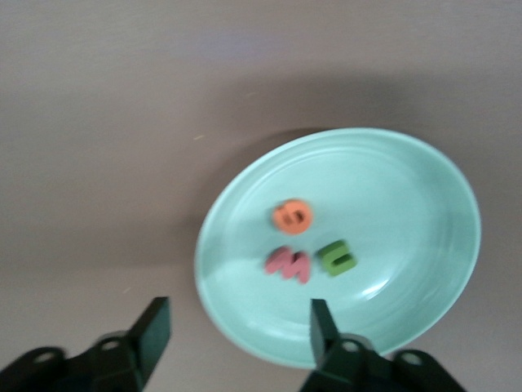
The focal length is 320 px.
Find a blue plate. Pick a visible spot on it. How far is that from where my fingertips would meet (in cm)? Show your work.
Where the fingertips would meet: pixel (242, 312), depth ≈ 16.4 cm
Blue plate: pixel (383, 192), depth ≈ 22.2 cm
Forward = object depth − fingertip depth = 22.2 − 16.4 = 5.8 cm
Right of the fingertips ≈ 9.6 cm
Down from the fingertips ≈ -6.3 cm
Distance = √(forward² + right² + down²) = √(5.8² + 9.6² + (-6.3)²) = 12.9 cm
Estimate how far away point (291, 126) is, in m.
0.207
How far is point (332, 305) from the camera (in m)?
0.262
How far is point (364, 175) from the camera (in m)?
0.215
